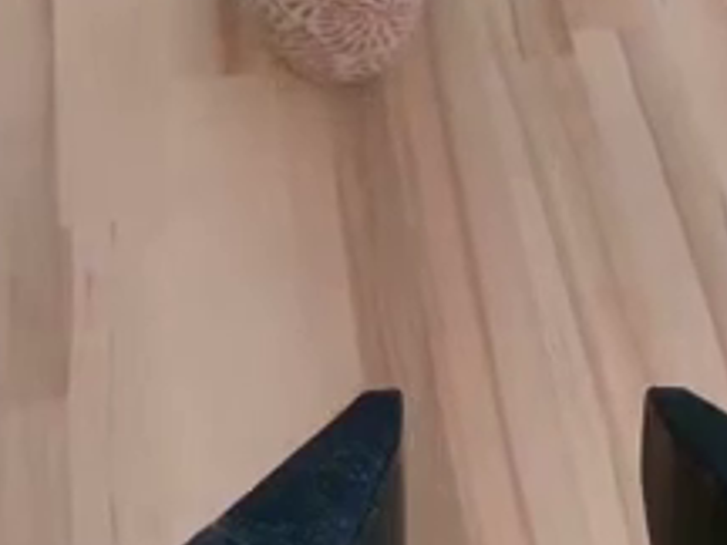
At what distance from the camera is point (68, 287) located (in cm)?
44.1

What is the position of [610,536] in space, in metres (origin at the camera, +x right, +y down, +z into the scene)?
(0.093, 0.099, 0.410)

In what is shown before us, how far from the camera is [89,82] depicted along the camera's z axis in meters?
0.48

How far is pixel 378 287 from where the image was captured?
44.9 cm

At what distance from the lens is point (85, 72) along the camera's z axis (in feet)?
1.59

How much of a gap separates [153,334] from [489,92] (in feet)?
0.60

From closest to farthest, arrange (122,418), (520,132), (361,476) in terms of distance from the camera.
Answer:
(361,476) < (122,418) < (520,132)

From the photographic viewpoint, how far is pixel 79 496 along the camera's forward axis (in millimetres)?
406

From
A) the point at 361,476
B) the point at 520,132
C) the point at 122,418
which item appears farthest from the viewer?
the point at 520,132

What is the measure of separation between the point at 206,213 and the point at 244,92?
0.06 metres

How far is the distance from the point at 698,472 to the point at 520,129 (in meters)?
0.41

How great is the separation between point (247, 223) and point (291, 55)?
7.8 centimetres

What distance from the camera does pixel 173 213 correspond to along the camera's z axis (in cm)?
45.8

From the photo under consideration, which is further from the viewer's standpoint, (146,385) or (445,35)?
(445,35)

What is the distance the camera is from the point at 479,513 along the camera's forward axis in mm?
412

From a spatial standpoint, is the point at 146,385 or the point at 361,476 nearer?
the point at 361,476

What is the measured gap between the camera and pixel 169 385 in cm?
42.7

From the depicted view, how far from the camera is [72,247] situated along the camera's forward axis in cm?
44.9

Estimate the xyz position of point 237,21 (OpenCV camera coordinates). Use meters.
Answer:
(-0.056, -0.114, 0.501)

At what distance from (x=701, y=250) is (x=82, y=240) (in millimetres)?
258

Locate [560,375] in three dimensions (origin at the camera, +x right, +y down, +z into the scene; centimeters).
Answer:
(7.9, 4.1, 43.6)
